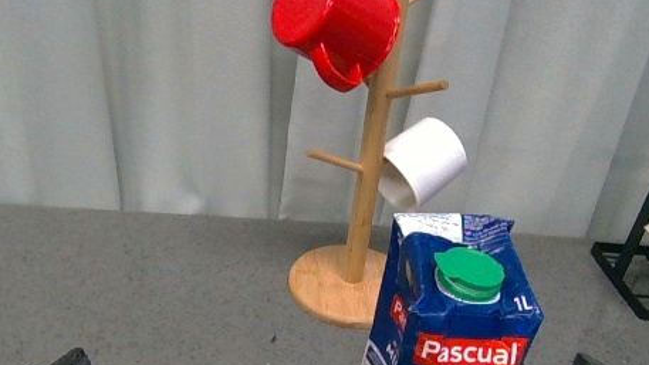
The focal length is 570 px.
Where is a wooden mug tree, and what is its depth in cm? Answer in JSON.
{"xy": [334, 280], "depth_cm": 58.5}
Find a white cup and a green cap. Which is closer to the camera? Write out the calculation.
White cup: at (425, 155), depth ≈ 50.8 cm
Green cap: at (469, 276), depth ≈ 27.2 cm
Comparison: 27.2 < 50.8
Closer to the camera: green cap
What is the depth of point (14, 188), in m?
0.70
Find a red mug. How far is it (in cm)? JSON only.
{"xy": [337, 17], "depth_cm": 38.7}
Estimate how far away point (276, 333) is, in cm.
53.1
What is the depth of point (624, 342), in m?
0.55
